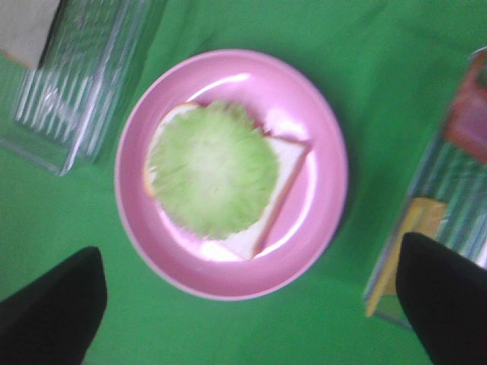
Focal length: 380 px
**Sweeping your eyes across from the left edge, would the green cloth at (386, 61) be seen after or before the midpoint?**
after

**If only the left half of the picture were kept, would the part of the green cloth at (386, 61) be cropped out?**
yes

